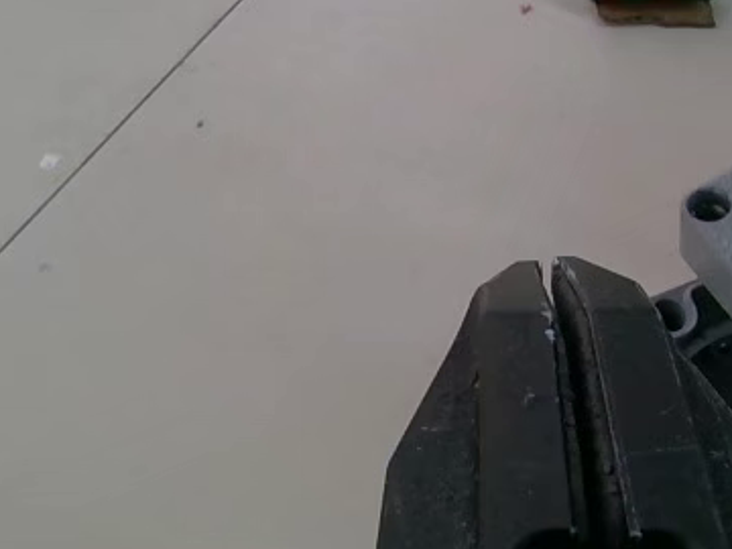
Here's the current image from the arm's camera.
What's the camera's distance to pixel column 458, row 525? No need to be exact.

6 cm

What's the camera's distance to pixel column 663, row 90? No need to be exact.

22 cm

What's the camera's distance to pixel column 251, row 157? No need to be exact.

22 cm

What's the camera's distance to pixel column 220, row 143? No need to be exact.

22 cm

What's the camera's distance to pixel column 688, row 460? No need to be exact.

6 cm

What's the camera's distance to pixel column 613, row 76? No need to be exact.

23 cm

